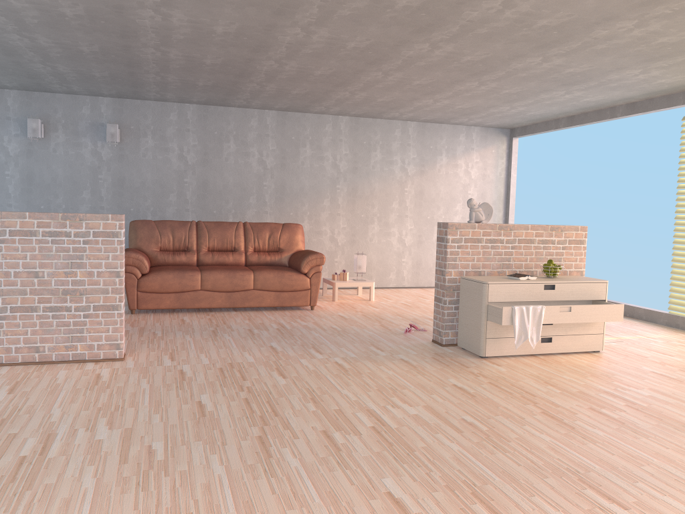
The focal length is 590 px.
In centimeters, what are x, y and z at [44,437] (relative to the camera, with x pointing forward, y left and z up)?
(286, 144, -87)

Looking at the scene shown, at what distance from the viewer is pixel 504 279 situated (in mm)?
4835

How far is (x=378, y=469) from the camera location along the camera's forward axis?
2.61m

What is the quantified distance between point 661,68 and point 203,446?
4978mm

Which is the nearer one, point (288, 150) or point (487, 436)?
point (487, 436)

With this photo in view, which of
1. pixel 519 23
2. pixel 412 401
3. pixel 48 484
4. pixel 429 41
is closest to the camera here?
pixel 48 484

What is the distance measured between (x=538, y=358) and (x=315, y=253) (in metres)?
2.81

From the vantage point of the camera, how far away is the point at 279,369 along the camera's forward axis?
13.7 ft

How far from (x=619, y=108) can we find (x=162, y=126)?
565 centimetres

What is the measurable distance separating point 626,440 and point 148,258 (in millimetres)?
5122

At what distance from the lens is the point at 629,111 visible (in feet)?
22.6

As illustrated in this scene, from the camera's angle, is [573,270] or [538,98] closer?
[573,270]

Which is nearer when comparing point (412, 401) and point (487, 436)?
point (487, 436)

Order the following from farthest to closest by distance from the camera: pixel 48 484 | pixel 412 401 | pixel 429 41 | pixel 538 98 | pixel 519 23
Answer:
pixel 538 98 > pixel 429 41 > pixel 519 23 > pixel 412 401 > pixel 48 484

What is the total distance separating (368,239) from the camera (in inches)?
341

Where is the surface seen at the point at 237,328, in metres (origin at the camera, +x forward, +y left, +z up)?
(5.59, 0.99, -0.67)

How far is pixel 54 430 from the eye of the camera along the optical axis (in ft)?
9.70

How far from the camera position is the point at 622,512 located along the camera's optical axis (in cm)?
229

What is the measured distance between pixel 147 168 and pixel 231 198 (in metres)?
1.14

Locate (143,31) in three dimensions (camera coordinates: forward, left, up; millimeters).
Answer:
(4588, 1539, 1746)

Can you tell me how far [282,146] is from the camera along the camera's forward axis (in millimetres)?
8185

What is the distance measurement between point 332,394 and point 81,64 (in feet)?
13.9

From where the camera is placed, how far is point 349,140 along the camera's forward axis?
27.8ft
